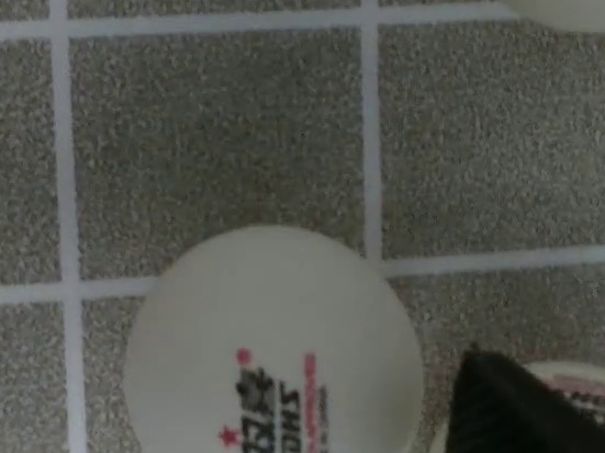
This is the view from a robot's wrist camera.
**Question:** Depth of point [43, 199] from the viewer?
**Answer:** Looks like 14.3 cm.

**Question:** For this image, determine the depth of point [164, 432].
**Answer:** Close to 14.1 cm.

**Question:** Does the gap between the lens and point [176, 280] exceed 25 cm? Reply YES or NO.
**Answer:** NO.

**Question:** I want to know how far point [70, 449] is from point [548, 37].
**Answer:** Somewhere around 9.8 cm.

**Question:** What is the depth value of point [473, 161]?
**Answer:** Around 16.0 cm.

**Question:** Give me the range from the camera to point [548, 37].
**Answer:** That's 16.1 cm.

